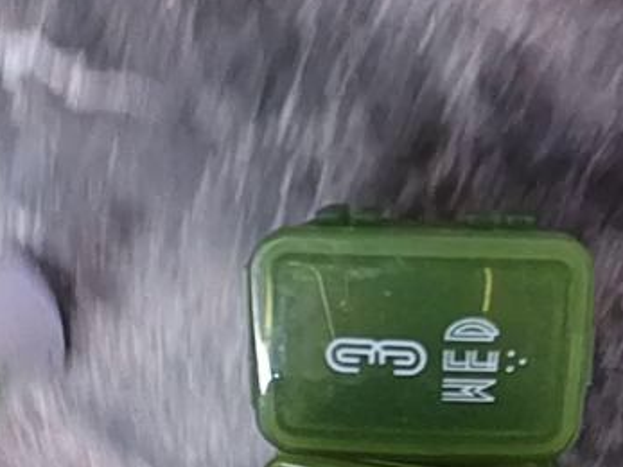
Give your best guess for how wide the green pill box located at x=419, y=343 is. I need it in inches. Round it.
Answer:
1
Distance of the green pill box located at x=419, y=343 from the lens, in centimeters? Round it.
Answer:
7
